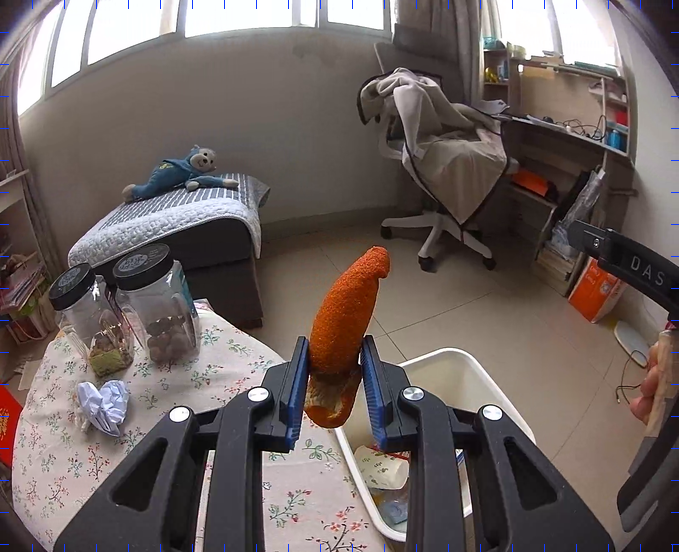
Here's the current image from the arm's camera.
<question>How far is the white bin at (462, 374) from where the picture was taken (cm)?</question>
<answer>Around 34.2 centimeters.</answer>
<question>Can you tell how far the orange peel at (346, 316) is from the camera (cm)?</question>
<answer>Its depth is about 10.9 centimeters.</answer>
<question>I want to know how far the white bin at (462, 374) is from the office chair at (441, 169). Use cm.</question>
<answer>Best guess: 63.5 centimeters.</answer>
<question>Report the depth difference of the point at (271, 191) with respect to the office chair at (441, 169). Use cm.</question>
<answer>Approximately 40.7 centimeters.</answer>
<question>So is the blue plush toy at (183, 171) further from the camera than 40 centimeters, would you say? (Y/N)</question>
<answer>Y</answer>
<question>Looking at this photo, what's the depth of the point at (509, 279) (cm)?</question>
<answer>That's 96.0 centimeters.</answer>
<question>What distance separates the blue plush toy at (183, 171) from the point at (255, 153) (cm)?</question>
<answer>Straight line: 38.1 centimeters.</answer>
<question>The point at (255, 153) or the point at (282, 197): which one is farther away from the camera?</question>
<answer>The point at (282, 197), it's more distant.</answer>
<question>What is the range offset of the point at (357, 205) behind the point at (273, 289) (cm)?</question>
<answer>The point at (357, 205) is farther by 41.6 centimeters.</answer>
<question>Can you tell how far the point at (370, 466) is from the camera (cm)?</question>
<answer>32.9 centimeters.</answer>
